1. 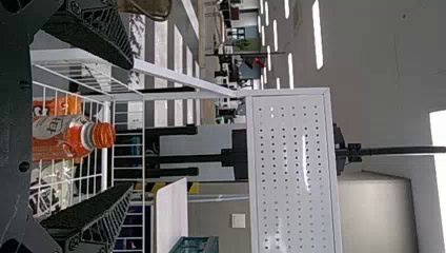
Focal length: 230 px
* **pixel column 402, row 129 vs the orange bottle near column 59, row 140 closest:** The orange bottle near column 59, row 140.
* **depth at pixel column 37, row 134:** 31 centimetres.
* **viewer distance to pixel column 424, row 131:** 190 centimetres.
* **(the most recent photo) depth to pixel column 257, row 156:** 51 centimetres.
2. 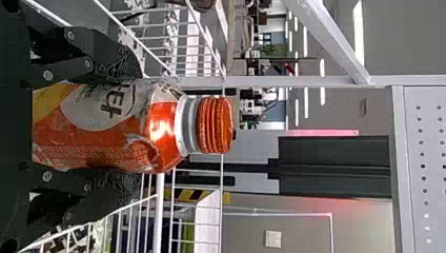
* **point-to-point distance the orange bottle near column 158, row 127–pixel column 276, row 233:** 197 centimetres.
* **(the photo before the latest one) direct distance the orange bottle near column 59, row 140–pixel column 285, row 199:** 43 centimetres.
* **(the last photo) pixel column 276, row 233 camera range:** 184 centimetres.
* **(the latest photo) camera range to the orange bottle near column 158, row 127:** 14 centimetres.
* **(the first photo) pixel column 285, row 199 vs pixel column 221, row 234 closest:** Pixel column 285, row 199.
